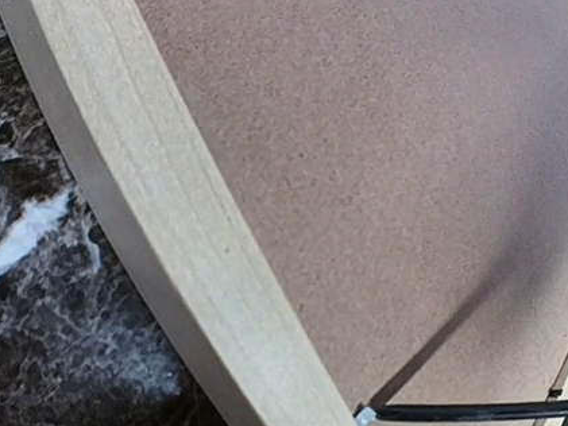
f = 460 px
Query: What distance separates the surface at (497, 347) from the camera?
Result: 150 mm
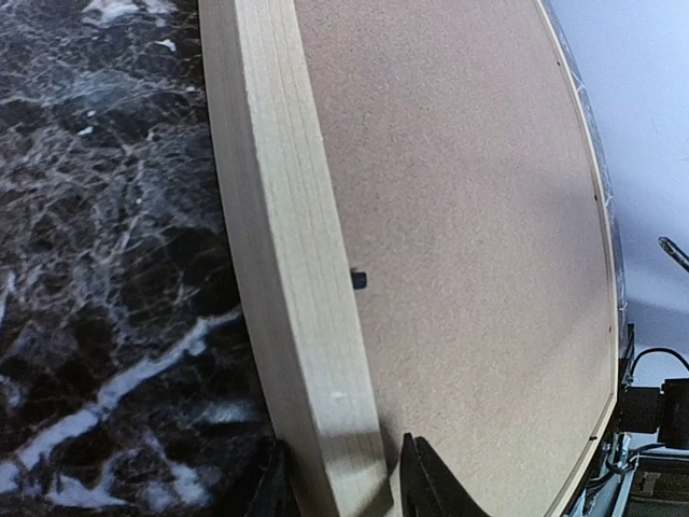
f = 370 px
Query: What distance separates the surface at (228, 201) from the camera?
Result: 91 mm
